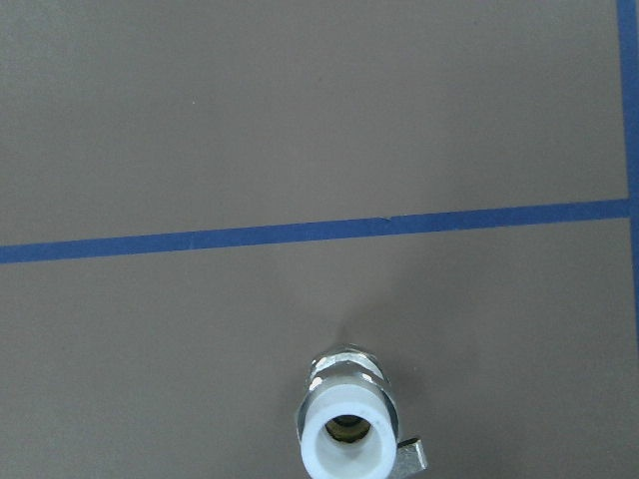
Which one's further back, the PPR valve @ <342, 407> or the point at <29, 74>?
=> point at <29, 74>
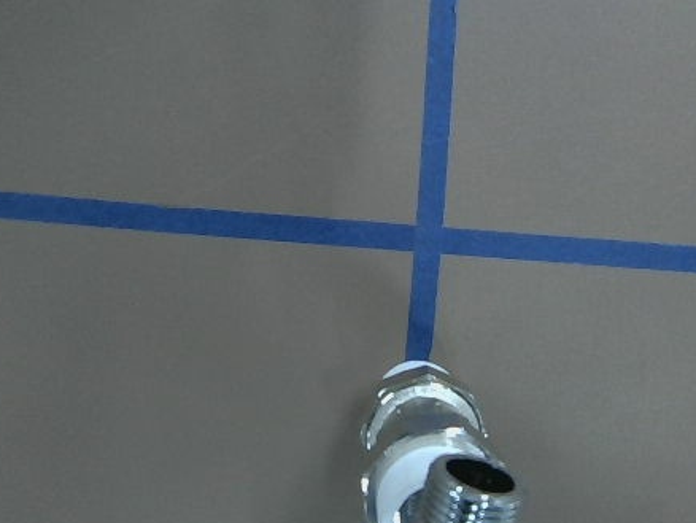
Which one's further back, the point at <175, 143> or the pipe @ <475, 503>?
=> point at <175, 143>
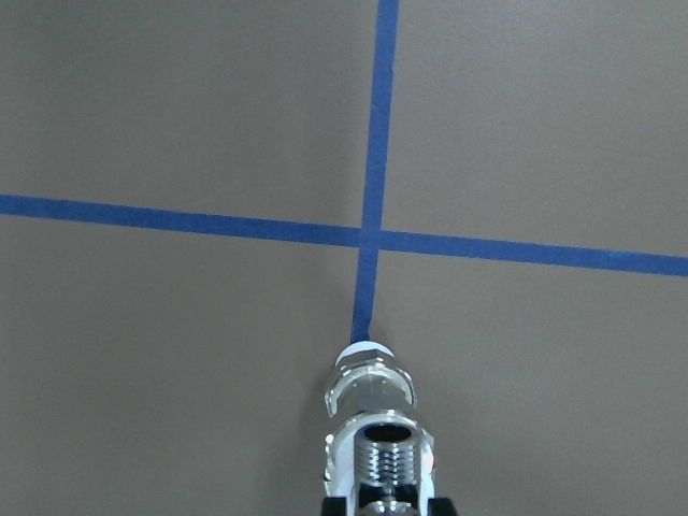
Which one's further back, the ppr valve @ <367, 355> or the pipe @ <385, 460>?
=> ppr valve
